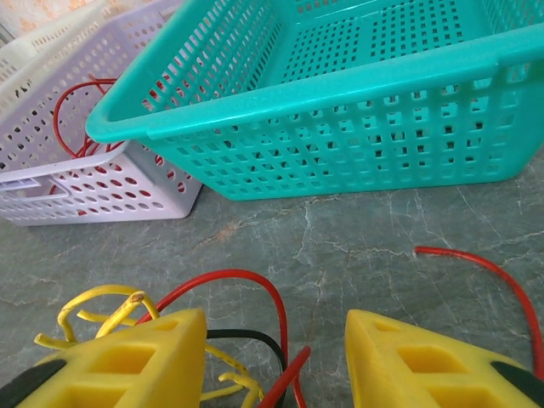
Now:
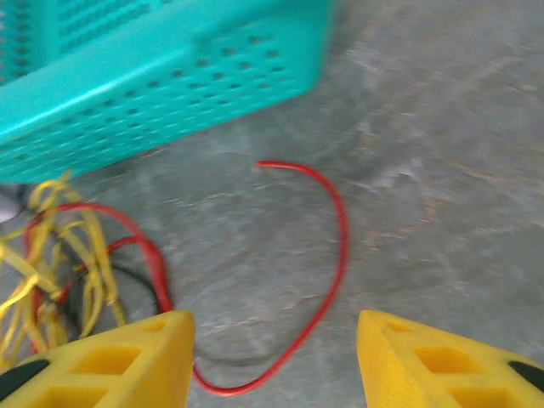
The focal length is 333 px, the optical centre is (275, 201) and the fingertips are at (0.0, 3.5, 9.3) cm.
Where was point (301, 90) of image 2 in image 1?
[496, 177]
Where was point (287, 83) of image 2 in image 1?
[493, 162]
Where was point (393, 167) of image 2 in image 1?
out of view
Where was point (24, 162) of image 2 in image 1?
[223, 164]
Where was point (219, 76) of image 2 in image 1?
[447, 131]
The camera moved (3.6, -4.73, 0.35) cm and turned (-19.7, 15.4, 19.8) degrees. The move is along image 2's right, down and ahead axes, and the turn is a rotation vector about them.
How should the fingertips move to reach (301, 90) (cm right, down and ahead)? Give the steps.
In image 1: (496, 177)
Lens distortion: small
Corrected for the turn = (496, 177) rotated by (19.7, -15.4, -19.8) degrees = (363, 6)
Shift in y = 6 - 90 = -84 px
Pixels from centre = 6 - 201 = -195 px
Depth = (focal length × move down - pixels from centre × move ahead) / shift = (333 × (-4.73) - (-195) × 0.35) / (-84) = (-1575.09 - (-68.25)) / (-84) = -1506.84 / (-84) = 17.9 cm
Right of the camera = (x - centre x) × depth / focal length = (301 - 275) × 17.9 / 333 = 1.4 cm
Down from the camera = (y - centre y) × depth / focal length = (90 - 201) × 17.9 / 333 = -6.0 cm
From the fingertips = (right, down, depth) - fingertips = (1.4, -6.0, 17.9) - (0.0, 3.5, 9.3) = (1.4, -9.5, 8.6) cm
Between the fingers? no
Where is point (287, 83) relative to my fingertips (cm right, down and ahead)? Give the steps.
In image 1: (493, 162)
Lens distortion: small
Corrected for the turn = (493, 162) rotated by (19.7, -15.4, -19.8) degrees = (358, -10)
Shift in y = -10 - 83 = -93 px
Pixels from centre = -10 - 201 = -211 px
Depth = (focal length × move down - pixels from centre × move ahead) / shift = (333 × (-4.73) - (-211) × 0.35) / (-93) = (-1575.09 - (-73.85)) / (-93) = -1501.24 / (-93) = 16.1 cm
Right of the camera = (x - centre x) × depth / focal length = (287 - 275) × 16.1 / 333 = 0.6 cm
Down from the camera = (y - centre y) × depth / focal length = (83 - 201) × 16.1 / 333 = -5.7 cm
From the fingertips = (right, down, depth) - fingertips = (0.6, -5.7, 16.1) - (0.0, 3.5, 9.3) = (0.6, -9.2, 6.8) cm
Between the fingers? no
